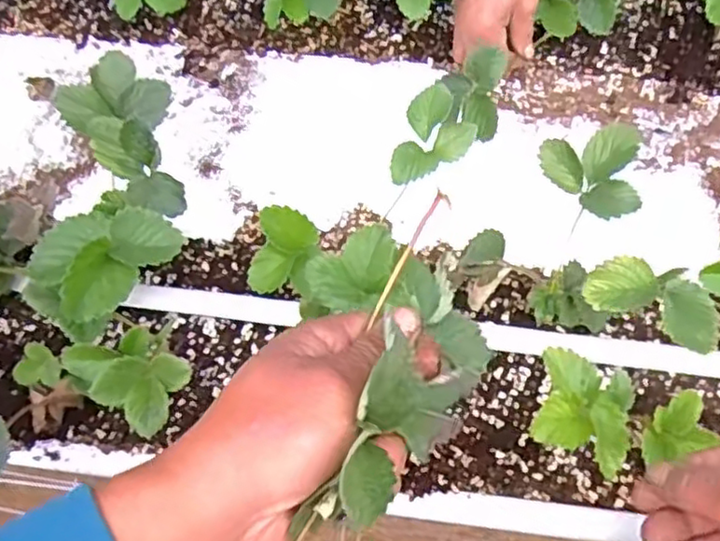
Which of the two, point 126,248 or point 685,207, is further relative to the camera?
point 685,207

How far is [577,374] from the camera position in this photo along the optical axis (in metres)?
0.415

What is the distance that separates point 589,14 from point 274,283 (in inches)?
16.56

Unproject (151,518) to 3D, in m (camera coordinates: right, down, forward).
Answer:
(-0.077, 0.092, 0.257)

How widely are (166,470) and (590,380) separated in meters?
0.261

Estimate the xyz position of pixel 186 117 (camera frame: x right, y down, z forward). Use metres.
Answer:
(-0.174, -0.154, 0.697)

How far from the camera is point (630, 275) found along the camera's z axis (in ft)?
1.527

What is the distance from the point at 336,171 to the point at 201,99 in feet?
0.554

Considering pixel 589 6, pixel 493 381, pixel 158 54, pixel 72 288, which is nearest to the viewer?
pixel 72 288

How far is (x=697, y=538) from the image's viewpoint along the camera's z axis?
380mm

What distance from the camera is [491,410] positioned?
501 mm

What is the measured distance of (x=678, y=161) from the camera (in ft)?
2.140

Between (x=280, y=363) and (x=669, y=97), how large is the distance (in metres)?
0.556

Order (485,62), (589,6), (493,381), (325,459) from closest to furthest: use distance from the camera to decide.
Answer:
(325,459), (493,381), (485,62), (589,6)

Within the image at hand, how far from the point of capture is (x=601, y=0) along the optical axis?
66.6 centimetres

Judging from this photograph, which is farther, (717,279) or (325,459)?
(717,279)

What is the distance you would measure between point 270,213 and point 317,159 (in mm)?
184

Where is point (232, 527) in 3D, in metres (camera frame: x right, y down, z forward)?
(-0.049, 0.099, 0.267)

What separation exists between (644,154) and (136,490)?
565mm

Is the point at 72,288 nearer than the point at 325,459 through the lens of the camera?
No

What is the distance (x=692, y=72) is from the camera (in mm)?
688

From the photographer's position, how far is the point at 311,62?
2.389ft

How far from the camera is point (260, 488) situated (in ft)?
0.875
